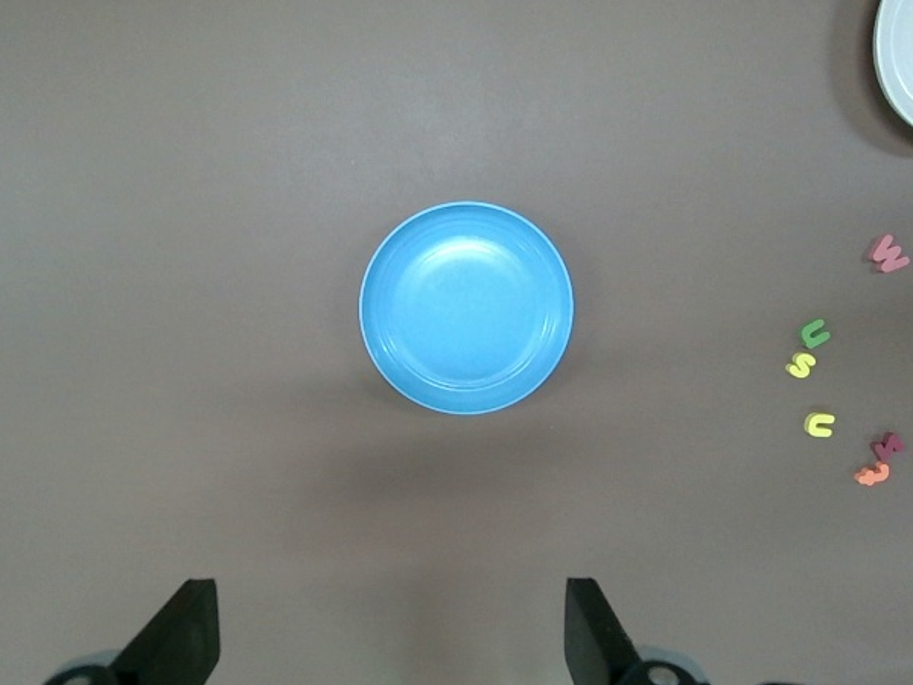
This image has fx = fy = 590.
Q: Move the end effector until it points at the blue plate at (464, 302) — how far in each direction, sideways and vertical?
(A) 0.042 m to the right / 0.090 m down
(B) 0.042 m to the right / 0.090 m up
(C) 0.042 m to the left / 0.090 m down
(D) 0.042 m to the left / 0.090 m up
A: B
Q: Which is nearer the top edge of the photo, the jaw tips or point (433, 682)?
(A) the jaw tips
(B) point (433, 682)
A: A
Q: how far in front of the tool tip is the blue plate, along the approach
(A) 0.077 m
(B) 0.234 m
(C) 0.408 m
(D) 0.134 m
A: C
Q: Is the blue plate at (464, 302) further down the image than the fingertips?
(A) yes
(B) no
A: B
